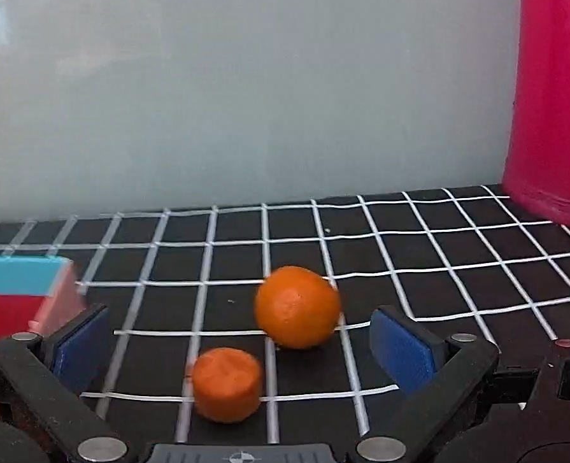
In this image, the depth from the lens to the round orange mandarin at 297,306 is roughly 21.5 centimetres.
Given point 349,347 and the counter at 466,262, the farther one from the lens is the counter at 466,262.
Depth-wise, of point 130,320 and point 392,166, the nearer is point 130,320.
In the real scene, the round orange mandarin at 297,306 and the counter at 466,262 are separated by 14.0 centimetres, point to point.
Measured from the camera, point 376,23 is 35.4 centimetres away.
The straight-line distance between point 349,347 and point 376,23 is 25.7 centimetres.
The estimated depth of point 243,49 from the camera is 35.6 centimetres.
